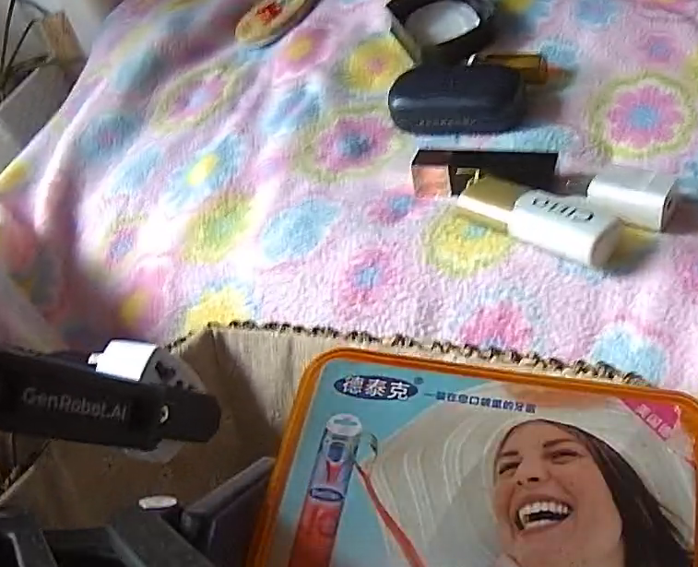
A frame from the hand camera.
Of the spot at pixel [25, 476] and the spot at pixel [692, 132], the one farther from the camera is the spot at pixel [692, 132].
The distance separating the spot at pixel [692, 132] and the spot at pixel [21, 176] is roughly 515 millimetres.
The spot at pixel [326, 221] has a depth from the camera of 370 millimetres.
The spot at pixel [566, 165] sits 363 millimetres from the camera.
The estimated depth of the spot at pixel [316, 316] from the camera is 332 millimetres.
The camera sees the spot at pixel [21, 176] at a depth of 541 millimetres.
